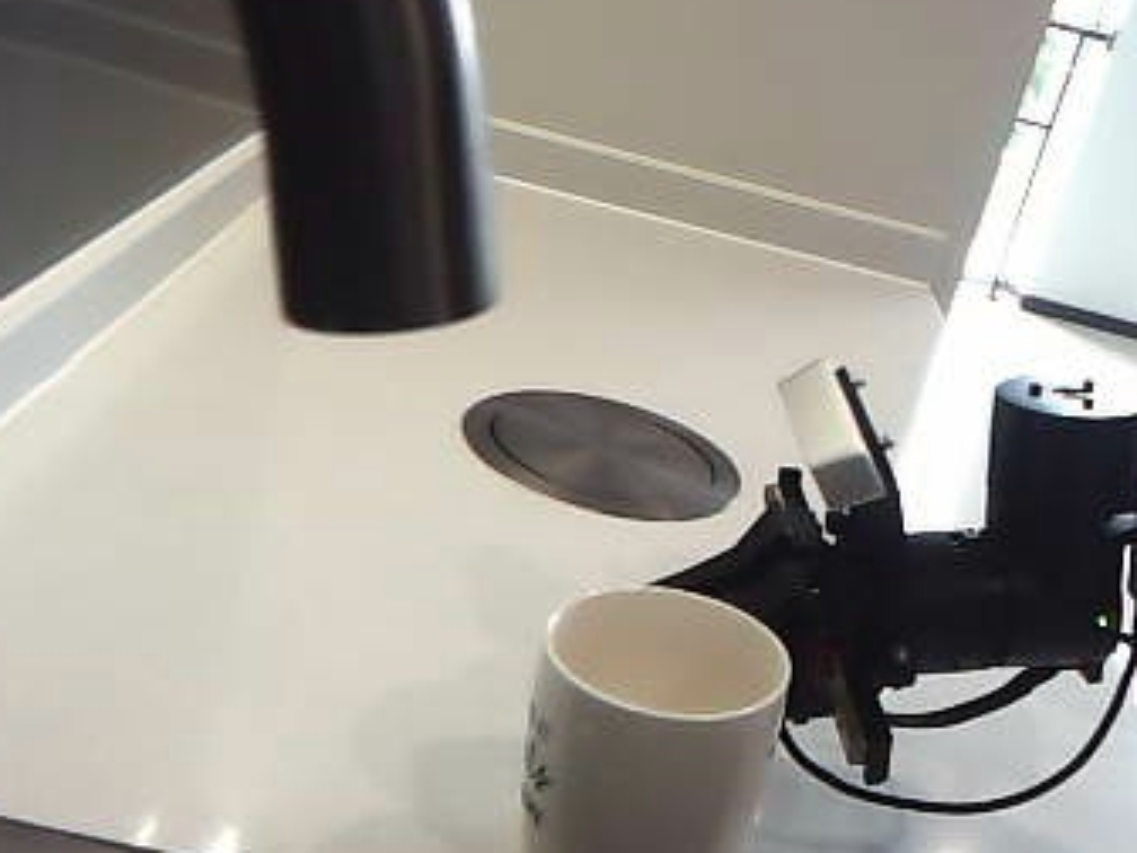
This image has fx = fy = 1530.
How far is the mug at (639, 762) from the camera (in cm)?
52.3
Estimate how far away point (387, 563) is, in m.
0.723
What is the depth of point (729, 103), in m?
1.410
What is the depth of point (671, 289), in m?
1.236
